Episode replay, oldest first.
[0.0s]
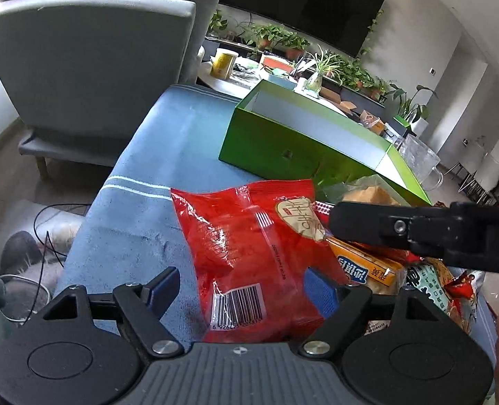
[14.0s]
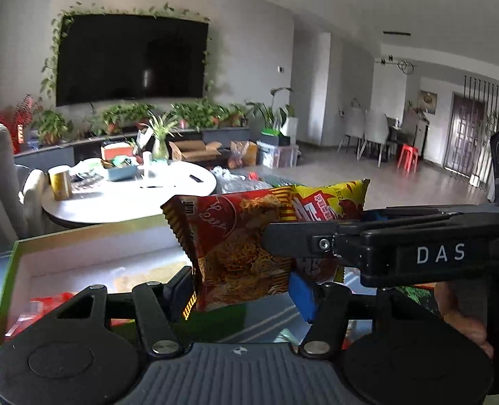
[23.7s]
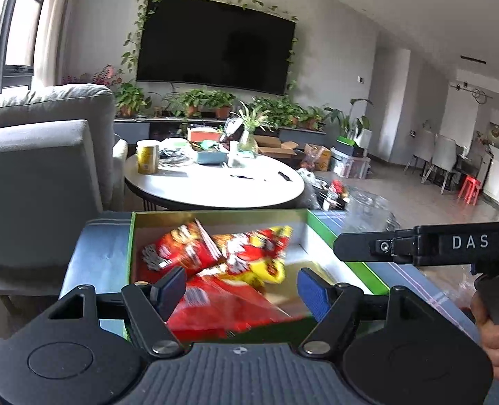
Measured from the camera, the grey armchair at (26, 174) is 337 mm away.
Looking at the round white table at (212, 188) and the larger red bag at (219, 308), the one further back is the round white table.
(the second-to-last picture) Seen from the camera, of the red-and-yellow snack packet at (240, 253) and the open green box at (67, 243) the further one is the open green box.
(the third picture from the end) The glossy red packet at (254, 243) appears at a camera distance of 138 mm.
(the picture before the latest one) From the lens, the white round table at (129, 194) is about 856 mm away.
